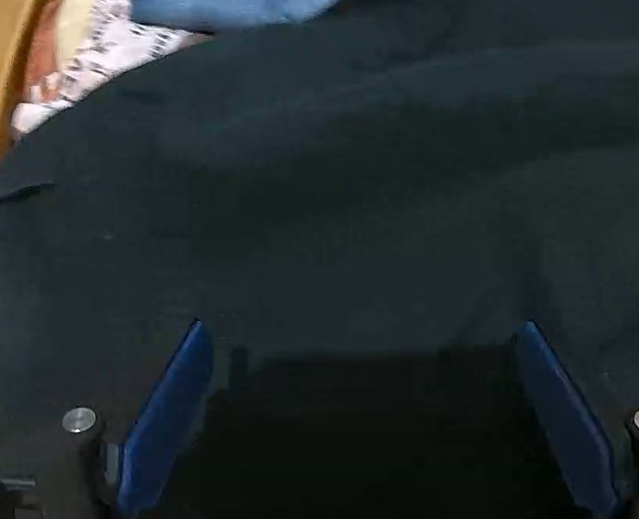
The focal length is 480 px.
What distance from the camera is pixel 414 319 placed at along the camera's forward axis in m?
0.137

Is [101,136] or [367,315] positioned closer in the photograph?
[367,315]

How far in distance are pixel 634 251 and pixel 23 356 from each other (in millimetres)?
228

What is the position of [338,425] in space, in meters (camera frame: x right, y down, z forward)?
(0.005, 0.049, 0.134)

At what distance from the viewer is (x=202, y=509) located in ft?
0.446

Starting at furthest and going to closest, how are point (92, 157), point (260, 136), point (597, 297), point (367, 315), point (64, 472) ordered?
1. point (92, 157)
2. point (260, 136)
3. point (367, 315)
4. point (597, 297)
5. point (64, 472)

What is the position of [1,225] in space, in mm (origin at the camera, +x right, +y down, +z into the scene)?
(-152, -11, 190)

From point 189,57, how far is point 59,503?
183 mm

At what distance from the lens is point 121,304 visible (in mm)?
169

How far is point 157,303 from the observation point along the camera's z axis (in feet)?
0.544

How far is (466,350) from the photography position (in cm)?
13.0

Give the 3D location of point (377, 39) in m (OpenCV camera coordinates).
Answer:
(0.023, -0.091, 0.182)

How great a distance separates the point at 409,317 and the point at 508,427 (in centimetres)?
4.4

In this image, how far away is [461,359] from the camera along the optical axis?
130 millimetres

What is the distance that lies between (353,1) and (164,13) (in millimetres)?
130

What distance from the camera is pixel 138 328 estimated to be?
16.5 cm

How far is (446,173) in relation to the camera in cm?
14.1

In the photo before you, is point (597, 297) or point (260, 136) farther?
point (260, 136)

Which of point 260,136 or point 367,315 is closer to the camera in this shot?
point 367,315

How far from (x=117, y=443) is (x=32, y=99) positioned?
40.0 centimetres

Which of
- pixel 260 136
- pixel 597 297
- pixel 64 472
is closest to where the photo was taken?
pixel 64 472

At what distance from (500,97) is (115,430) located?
0.443 feet

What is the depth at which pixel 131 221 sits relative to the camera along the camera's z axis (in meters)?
0.176
